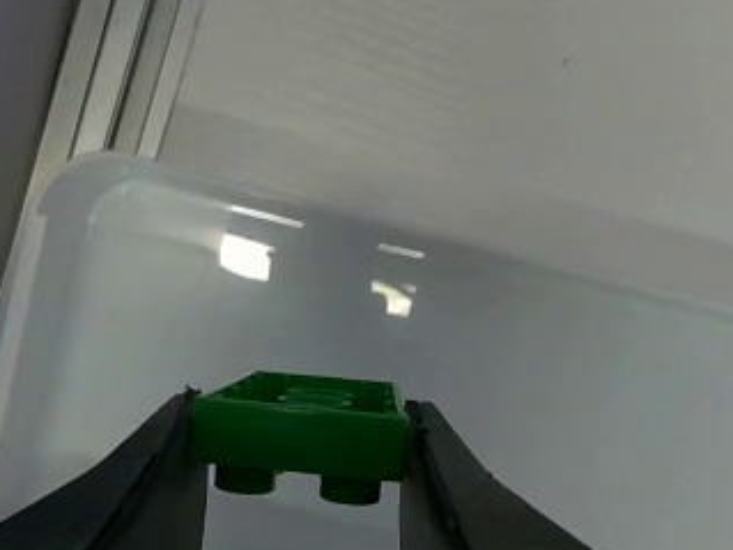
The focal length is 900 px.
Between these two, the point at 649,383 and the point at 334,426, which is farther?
the point at 649,383

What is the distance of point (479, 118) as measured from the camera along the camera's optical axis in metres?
0.256

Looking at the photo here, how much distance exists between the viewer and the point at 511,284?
0.839 feet

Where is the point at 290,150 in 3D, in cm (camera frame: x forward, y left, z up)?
(25.3, 2.1, 3.5)

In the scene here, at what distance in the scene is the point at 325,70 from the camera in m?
0.254

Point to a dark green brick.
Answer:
[297,401]

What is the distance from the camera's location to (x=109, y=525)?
3.51 inches

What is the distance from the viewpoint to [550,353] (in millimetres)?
257

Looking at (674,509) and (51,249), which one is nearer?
(51,249)

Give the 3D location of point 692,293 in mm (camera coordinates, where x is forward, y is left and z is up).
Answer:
(257, -92, -5)

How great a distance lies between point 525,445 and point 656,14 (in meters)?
0.127

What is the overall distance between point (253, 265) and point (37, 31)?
9.2cm

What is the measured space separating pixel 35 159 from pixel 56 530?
0.193 metres

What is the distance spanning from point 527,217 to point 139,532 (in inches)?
7.14

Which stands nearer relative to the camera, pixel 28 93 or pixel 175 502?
pixel 175 502

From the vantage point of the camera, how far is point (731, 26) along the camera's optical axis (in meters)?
0.259

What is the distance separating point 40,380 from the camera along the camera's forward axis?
23.4cm

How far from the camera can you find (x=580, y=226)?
10.09 inches
